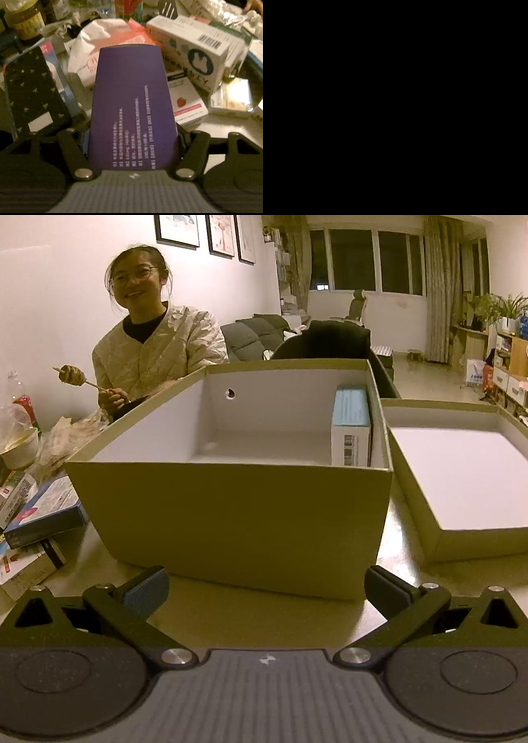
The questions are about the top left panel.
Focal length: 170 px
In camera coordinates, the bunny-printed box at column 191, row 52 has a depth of 21.0 centimeters.
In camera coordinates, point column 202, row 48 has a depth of 18.9 centimeters.
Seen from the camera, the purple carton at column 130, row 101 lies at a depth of 12.5 centimeters.
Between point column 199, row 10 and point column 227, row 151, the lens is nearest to point column 227, row 151.
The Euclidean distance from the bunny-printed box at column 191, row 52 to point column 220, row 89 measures 8.0 centimeters.
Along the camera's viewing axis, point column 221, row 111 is 23.3 centimeters out.
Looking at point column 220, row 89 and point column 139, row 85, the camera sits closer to point column 139, row 85.
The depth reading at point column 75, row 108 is 20.2 centimeters.
